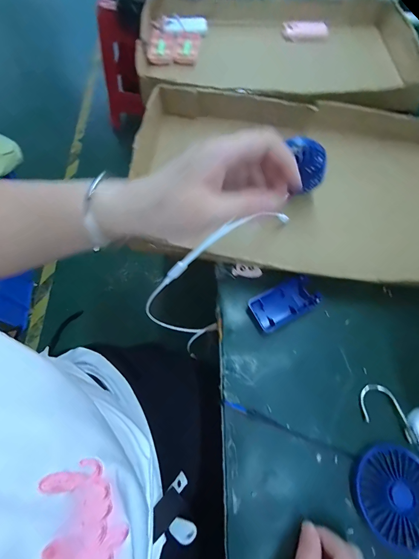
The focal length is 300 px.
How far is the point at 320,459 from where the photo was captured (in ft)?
1.11

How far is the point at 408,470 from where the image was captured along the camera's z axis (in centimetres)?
32.5

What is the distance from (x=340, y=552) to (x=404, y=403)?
0.566 ft

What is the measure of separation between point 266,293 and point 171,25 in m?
0.60

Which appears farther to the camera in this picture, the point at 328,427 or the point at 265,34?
the point at 265,34

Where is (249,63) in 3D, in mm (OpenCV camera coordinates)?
(88, -474, 624)

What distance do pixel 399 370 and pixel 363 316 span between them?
0.254 feet

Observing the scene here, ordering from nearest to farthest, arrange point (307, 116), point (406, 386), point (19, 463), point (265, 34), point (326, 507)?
point (19, 463)
point (326, 507)
point (406, 386)
point (307, 116)
point (265, 34)

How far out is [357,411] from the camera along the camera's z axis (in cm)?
35.5

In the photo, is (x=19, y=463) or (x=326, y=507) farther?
(x=326, y=507)

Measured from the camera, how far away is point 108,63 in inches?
48.66

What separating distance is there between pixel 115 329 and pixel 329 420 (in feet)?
2.41

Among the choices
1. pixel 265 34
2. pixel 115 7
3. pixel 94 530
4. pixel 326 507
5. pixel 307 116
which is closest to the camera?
pixel 94 530

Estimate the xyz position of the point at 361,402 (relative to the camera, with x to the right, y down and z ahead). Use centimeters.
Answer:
(17.9, 14.3, 35.8)

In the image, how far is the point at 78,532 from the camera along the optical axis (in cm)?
19.0

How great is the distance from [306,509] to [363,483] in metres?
0.07

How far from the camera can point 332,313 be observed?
0.41 metres

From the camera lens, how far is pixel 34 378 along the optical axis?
0.20 metres

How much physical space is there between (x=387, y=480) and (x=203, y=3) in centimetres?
88.5

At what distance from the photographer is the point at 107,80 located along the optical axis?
1.33m

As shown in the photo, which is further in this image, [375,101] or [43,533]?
[375,101]

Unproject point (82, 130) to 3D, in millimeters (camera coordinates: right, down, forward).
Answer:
(-643, -757, 1460)

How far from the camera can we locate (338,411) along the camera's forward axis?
35.6 centimetres
